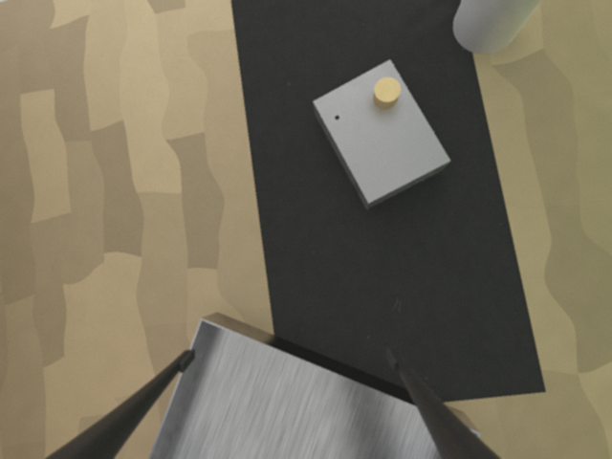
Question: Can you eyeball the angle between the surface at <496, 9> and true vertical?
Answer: about 0°

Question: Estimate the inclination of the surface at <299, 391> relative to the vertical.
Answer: about 90°

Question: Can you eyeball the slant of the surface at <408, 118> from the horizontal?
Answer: about 0°

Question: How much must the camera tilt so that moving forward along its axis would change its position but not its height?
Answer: about 81°

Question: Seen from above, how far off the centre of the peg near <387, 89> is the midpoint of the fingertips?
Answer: about 0.22 metres

